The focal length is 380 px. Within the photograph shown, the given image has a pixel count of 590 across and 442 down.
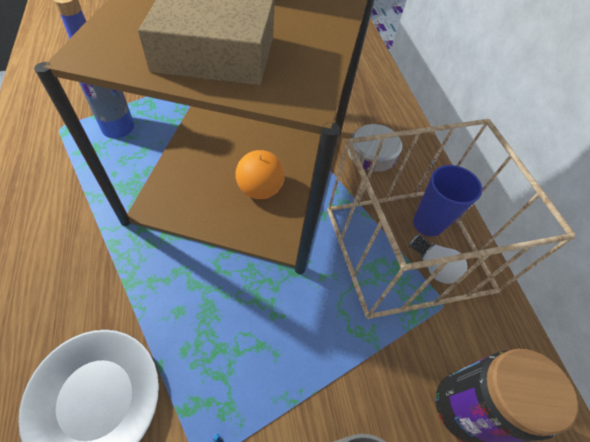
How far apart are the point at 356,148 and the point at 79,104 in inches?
20.69

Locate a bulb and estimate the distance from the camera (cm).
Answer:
(439, 252), 54.2 cm

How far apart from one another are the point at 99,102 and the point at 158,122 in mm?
116

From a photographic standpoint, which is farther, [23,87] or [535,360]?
[23,87]

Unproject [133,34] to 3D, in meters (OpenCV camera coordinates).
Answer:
(-0.164, -0.190, 0.378)

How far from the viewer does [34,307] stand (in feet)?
1.609

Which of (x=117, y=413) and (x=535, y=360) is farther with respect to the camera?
(x=117, y=413)

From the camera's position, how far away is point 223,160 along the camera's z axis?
0.641 m

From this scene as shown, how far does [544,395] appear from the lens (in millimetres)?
364

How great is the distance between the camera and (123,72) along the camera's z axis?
0.346 m

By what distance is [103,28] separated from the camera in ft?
1.248

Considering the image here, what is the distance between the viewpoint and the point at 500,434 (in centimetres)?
38.3

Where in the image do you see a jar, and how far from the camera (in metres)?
[507, 399], 0.358 metres

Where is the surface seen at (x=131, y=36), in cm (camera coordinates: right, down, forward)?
(-16.6, -18.7, 37.6)

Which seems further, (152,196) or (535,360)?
(152,196)

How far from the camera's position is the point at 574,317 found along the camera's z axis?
0.757m

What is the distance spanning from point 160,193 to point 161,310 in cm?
19.1

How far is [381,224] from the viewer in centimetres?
43.2

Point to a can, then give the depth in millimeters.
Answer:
(370, 147), 650 millimeters

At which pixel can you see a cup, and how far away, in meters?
(442, 208), 0.535 meters

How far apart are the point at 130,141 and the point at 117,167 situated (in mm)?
62
